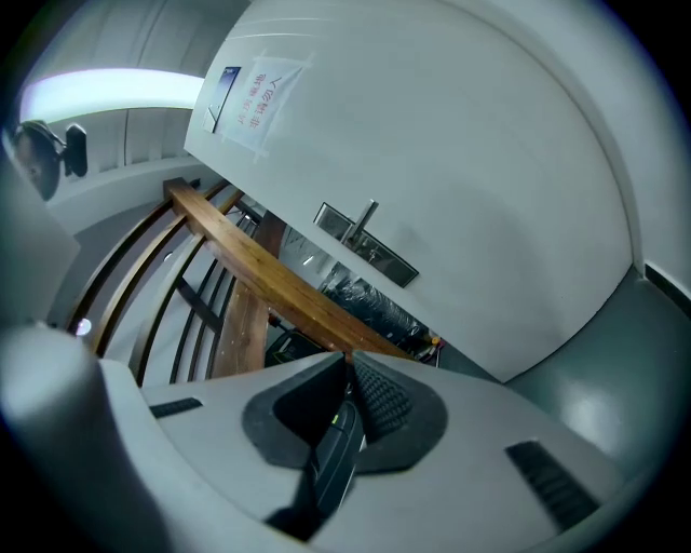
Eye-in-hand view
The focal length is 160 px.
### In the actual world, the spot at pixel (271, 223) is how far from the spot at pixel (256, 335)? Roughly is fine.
about 945 mm

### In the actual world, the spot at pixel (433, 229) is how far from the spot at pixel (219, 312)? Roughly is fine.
about 2356 mm

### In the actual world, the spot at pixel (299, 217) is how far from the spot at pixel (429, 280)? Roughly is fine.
about 448 mm

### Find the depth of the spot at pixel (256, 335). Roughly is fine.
about 662 mm

